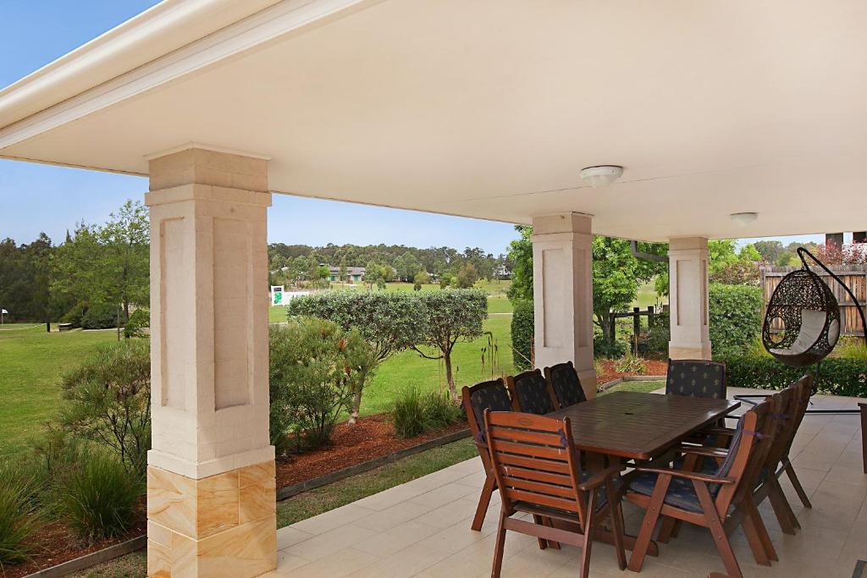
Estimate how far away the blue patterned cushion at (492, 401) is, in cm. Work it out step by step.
Endpoints: (468, 391), (483, 432)
Real span ≈ 29.7 cm
Span in pixels = sqrt((483 - 468)^2 + (432 - 391)^2) = 44 px
Focal length ≈ 600 px
Depth = focal length * real span / span in pixels = 600 * 29.7 / 44 = 405.0 cm
